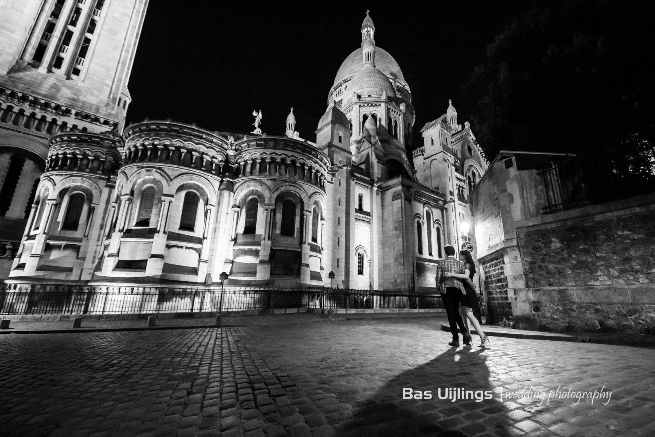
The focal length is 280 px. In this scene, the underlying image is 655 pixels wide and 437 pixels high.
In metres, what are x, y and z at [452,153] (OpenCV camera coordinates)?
(16.07, -8.34, 36.50)

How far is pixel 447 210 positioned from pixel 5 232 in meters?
39.9

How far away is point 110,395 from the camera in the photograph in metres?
2.92

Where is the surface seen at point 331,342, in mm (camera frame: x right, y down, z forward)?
(88, 2802, 6449)

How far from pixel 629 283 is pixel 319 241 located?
17.2 meters

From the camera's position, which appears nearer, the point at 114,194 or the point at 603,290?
the point at 603,290

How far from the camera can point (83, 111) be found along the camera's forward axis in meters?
25.8

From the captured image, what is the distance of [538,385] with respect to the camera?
10.2 feet

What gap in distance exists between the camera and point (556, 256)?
7.67 metres

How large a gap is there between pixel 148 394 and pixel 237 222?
17.9 metres

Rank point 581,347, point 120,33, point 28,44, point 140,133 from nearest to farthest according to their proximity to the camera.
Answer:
point 581,347 → point 140,133 → point 28,44 → point 120,33

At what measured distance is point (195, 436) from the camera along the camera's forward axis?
2039 mm

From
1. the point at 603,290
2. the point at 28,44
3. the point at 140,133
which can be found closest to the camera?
the point at 603,290

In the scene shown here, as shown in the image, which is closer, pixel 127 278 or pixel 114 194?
pixel 127 278

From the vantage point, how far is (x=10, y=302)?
48.8 feet

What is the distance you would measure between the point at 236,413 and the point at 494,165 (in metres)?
10.3

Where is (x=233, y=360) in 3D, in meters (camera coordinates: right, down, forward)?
(-1.53, 2.31, 4.63)

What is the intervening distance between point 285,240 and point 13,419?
17693mm

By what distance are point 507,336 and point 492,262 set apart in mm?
3453

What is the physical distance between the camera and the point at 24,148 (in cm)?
2225

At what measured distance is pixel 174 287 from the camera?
1580 cm

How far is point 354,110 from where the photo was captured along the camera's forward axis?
41.3m

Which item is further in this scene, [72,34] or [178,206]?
[72,34]
